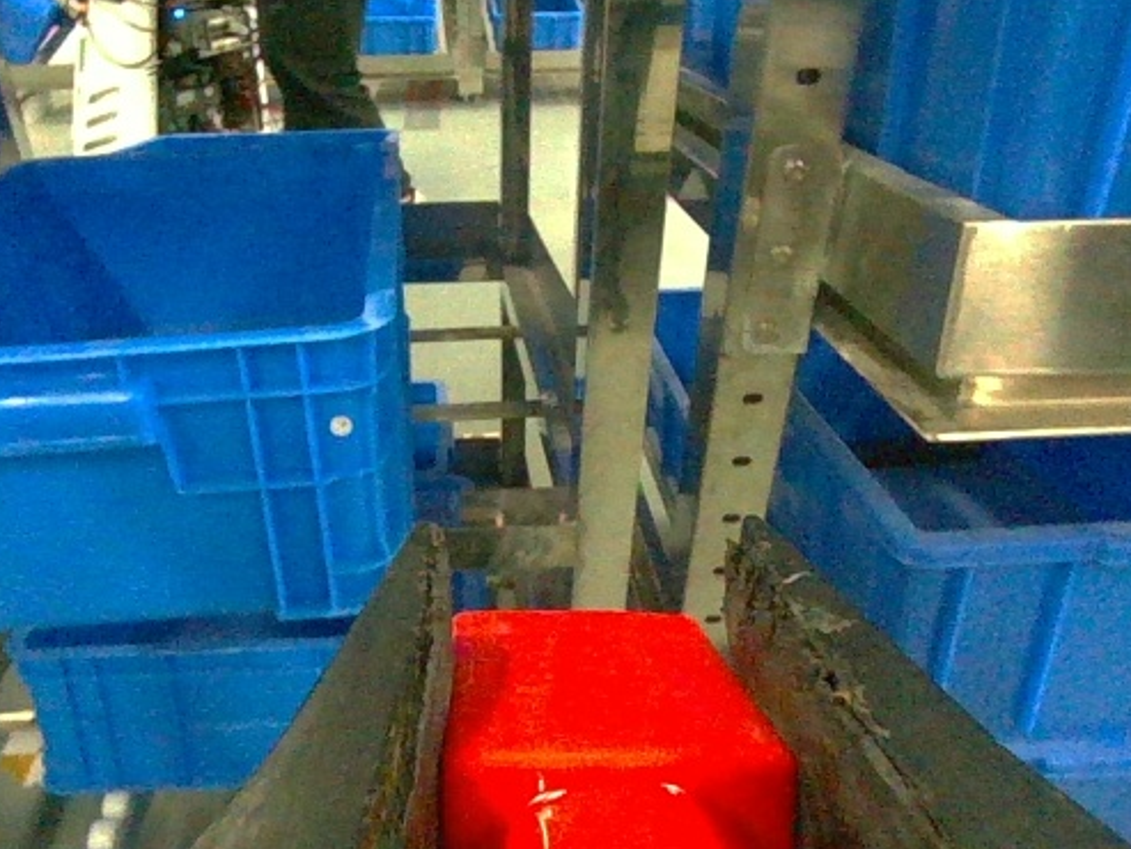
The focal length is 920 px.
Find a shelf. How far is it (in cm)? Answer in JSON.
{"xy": [792, 136], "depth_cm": 48.3}
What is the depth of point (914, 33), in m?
0.45
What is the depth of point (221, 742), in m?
0.88
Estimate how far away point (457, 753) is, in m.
0.08
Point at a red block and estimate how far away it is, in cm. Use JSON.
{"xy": [613, 758], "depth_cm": 7.6}
